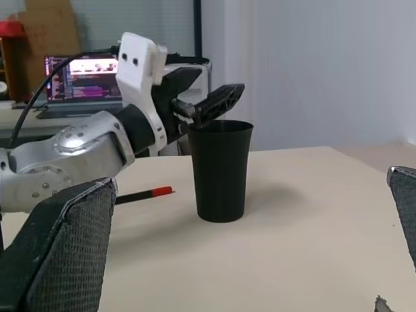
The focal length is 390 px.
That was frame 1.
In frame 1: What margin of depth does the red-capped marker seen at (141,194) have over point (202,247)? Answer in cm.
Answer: 13.9 centimetres
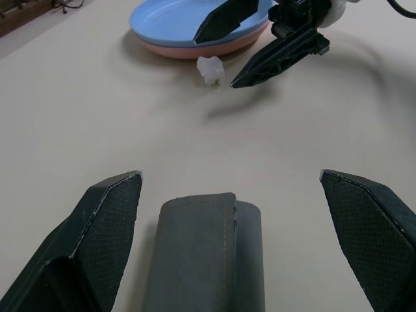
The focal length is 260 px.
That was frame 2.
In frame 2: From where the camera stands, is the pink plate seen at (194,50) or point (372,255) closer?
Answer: point (372,255)
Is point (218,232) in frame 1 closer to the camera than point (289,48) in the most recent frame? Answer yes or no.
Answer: no
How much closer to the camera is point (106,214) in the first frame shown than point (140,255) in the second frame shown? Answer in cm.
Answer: 7.4 centimetres
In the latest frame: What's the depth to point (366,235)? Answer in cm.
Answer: 7.3 centimetres
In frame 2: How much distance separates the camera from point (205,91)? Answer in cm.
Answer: 26.9 centimetres
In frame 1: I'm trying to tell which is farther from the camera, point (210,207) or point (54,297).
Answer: point (210,207)
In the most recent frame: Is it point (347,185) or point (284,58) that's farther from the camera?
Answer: point (284,58)
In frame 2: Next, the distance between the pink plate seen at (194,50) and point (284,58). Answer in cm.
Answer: 11.7 centimetres
